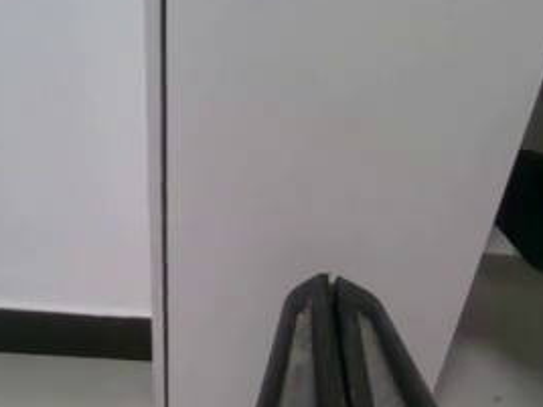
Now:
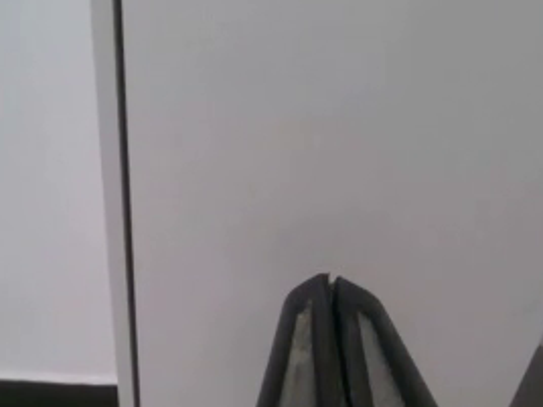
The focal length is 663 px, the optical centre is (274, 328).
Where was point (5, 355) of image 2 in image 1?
[43, 289]
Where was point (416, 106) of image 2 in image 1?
[388, 29]
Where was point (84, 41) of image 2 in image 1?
[123, 5]
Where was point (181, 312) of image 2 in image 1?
[211, 197]
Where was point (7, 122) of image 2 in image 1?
[55, 76]
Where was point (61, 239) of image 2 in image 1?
[97, 181]
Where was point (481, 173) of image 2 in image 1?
[438, 83]
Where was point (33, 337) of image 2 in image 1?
[69, 272]
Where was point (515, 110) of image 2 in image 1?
[461, 33]
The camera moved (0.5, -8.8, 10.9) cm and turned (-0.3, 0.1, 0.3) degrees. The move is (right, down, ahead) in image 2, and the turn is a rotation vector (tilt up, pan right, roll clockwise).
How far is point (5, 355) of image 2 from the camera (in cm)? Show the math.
Same point in image 1: (43, 289)
Lens distortion: small
Without the rotation = (43, 289) rotated by (0.3, -0.1, -0.3) degrees = (41, 287)
Parallax in y = 287 - 355 = -68 px
Pixels from centre = 287 - 328 = -41 px
Depth = (focal length * move down - pixels from centre * move ahead) / parallax = (663 * (-8.8) - (-41) * 10.9) / (-68) = (-5834.4 - (-446.9)) / (-68) = -5387.5 / (-68) = 79.2 cm
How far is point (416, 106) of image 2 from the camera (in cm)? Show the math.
Same point in image 1: (388, 29)
Lens distortion: small
Without the rotation = (388, 29) rotated by (0.3, -0.1, -0.3) degrees = (385, 24)
Parallax in y = 24 - 106 = -82 px
Pixels from centre = 24 - 328 = -304 px
Depth = (focal length * move down - pixels from centre * move ahead) / parallax = (663 * (-8.8) - (-304) * 10.9) / (-82) = (-5834.4 - (-3313.6)) / (-82) = -2520.8 / (-82) = 30.7 cm
